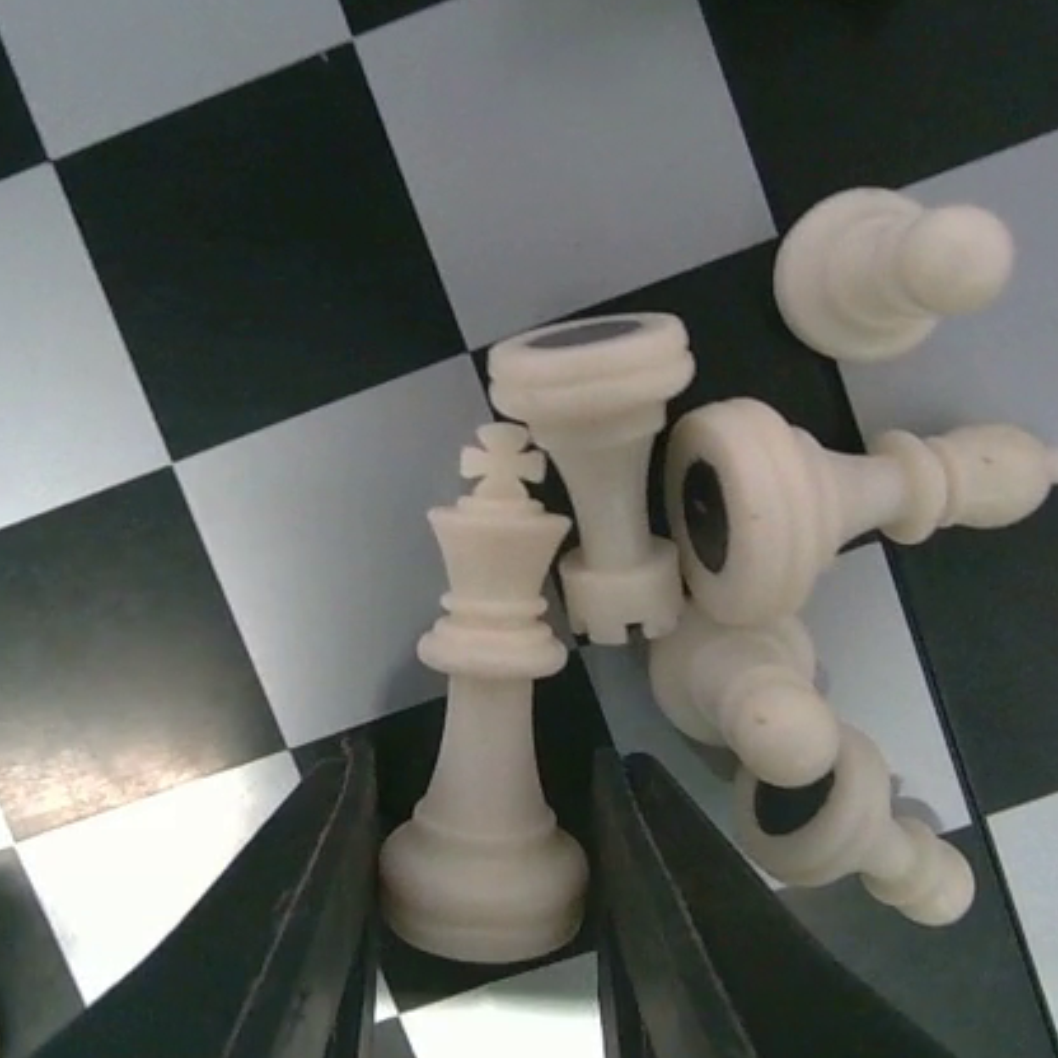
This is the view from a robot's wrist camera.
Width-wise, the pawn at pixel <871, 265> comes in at 1.4 centimeters.
